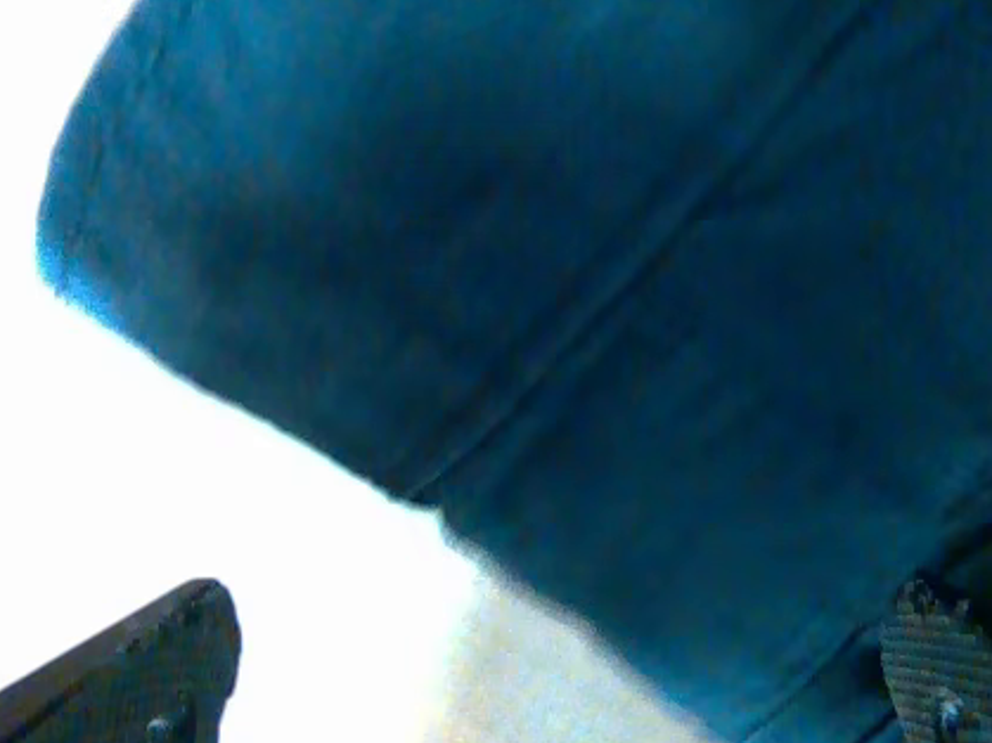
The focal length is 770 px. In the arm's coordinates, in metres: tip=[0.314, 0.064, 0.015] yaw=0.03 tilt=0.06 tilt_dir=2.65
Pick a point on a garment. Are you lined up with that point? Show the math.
Garment: pixel (742, 240)
Going straight down, the gripper lands at: (565, 498)
Offset right in the image ≈ 0.023 m
Offset up in the image ≈ 0.041 m
Image right, in the arm's axes = (cos(yaw), sin(yaw)) = (cos(0.03), sin(0.03)) = (1.000, 0.030)
Image up, in the arm's axes = (-sin(yaw), cos(yaw)) = (-0.030, 1.000)
Move = offset right × image right + offset up × image up = 0.023 × (1.000, 0.030) + 0.041 × (-0.030, 1.000) = (0.022, 0.042) m
Goal = tip + move = (0.314, 0.064) + (0.022, 0.042) = (0.336, 0.106) m
Distance to move = √(0.022² + 0.042²) = 0.047 m
Lined up (within 0.02 m)? 0.047 ≥ 0.02, so no
